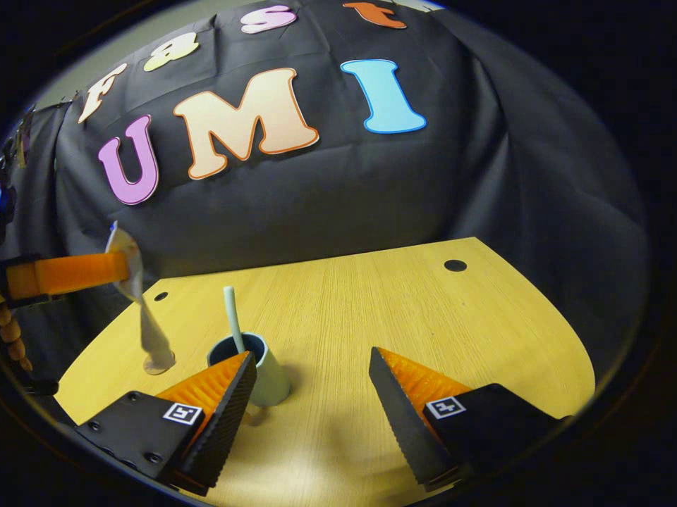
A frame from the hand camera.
Q: Find the distance between the spot at pixel [361, 185] and the camera.
A) 55.3 cm
B) 116.0 cm
A: A)
Q: The spot at pixel [430, 194] and the spot at pixel [400, 127]: which of them is farther from the lens?
A) the spot at pixel [430, 194]
B) the spot at pixel [400, 127]
A: A)
Q: If I drew a straight line from the spot at pixel [352, 285] to the spot at pixel [430, 194], how long would it be?
A) 24.1 cm
B) 35.2 cm
A: B)
Q: From the camera's point of view, how much farther is the spot at pixel [405, 146] than the spot at pixel [453, 322]?
A) 12.4 cm
B) 26.5 cm
C) 18.1 cm
D) 8.5 cm
A: C)
Q: Where along the depth axis is the spot at pixel [333, 380], counting from the camera?
A) 63.4 cm
B) 26.0 cm
C) 40.6 cm
D) 99.0 cm
A: B)
Q: Distance between the spot at pixel [405, 146] and the spot at pixel [361, 185] please
A) 17.3 cm
B) 10.6 cm
C) 46.3 cm
D) 28.3 cm
A: A)
Q: Based on this photo, what's the distance between the spot at pixel [453, 322] and the spot at pixel [333, 380]?
A) 21.6 cm
B) 3.3 cm
C) 11.6 cm
D) 6.2 cm
A: A)
Q: Estimate the distance between the camera and the spot at pixel [352, 285].
A) 49.0 cm
B) 23.6 cm
A: A)
